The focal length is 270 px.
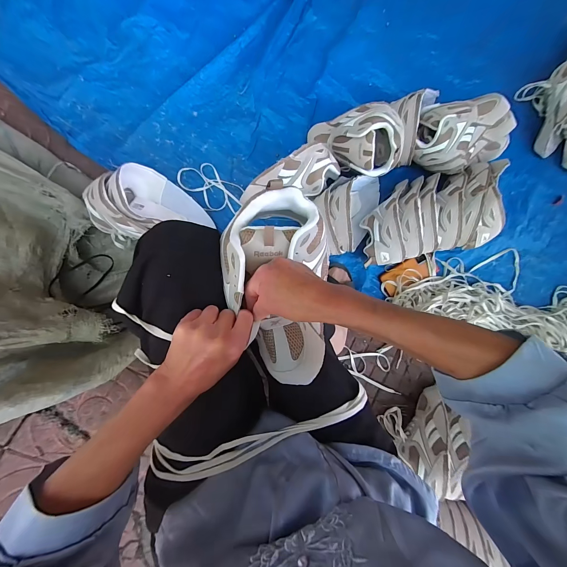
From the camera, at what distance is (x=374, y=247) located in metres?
0.655

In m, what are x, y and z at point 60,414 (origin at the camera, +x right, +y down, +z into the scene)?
(-0.527, 0.311, 0.646)

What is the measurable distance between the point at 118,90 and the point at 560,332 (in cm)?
129.1

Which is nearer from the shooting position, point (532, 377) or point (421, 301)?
point (532, 377)

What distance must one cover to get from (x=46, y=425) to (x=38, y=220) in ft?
1.534

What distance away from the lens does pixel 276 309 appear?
0.274m

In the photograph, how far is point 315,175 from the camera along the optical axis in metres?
0.610

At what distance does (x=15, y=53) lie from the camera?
682 mm

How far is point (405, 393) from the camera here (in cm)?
73.3

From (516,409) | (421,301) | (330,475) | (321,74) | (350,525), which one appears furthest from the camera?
(321,74)

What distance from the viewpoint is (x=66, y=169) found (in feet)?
2.153

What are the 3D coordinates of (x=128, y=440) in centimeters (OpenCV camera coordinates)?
(-14.6, 14.7, 25.7)

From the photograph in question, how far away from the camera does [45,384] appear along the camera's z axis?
1.556 feet

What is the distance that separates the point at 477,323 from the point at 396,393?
27.8cm

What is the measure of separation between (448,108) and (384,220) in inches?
12.92

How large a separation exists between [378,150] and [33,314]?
822 millimetres

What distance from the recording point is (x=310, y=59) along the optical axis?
0.774m

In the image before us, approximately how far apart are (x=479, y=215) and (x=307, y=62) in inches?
24.62

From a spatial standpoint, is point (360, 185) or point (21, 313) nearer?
point (21, 313)

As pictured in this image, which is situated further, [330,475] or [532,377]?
[330,475]

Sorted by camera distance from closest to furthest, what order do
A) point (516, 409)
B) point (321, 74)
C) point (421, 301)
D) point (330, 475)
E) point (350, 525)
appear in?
point (516, 409), point (350, 525), point (330, 475), point (421, 301), point (321, 74)

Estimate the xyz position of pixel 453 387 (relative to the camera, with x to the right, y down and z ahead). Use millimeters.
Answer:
(161, 99, 258)

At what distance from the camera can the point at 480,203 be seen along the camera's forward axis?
0.615 metres
